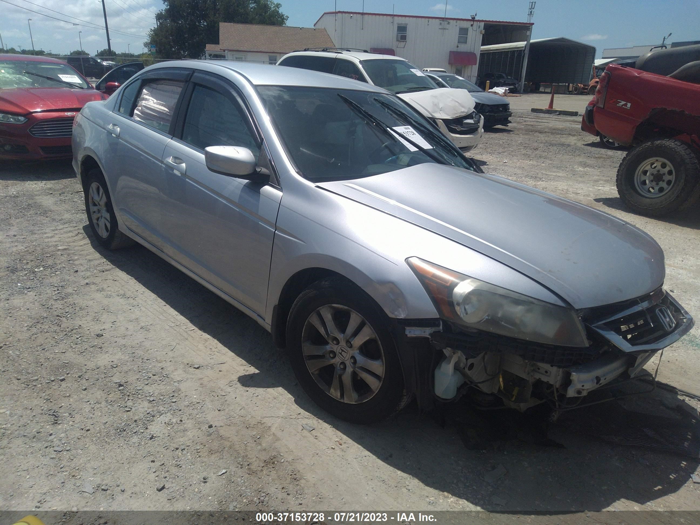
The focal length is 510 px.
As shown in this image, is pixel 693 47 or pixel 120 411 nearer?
pixel 120 411

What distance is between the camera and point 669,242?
18.6 ft

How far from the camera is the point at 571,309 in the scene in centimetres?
215

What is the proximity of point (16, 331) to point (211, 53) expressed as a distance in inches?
1929

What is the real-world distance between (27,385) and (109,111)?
2599mm

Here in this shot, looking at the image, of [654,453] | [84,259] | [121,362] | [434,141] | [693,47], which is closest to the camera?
[654,453]

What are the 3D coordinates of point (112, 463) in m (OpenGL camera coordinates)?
(-1.11, -0.94, -2.41)

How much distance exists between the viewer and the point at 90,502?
2.21m

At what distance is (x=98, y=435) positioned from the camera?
2.59m

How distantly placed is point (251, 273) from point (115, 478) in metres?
1.23

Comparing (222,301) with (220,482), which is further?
(222,301)

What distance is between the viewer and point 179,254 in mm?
3615

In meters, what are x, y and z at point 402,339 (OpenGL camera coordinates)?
(0.23, -0.34, -2.27)

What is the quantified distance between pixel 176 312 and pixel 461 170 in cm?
235

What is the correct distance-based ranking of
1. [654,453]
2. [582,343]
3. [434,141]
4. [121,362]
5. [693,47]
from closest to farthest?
1. [582,343]
2. [654,453]
3. [121,362]
4. [434,141]
5. [693,47]

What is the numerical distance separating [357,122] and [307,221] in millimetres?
1063

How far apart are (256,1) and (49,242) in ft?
247

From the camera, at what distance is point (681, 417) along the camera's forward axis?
289cm

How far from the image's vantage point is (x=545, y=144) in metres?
12.4

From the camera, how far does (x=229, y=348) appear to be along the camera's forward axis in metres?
3.44

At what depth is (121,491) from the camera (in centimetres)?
226

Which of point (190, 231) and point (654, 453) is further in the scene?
point (190, 231)

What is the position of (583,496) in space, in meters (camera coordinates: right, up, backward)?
(1.05, -1.05, -2.32)
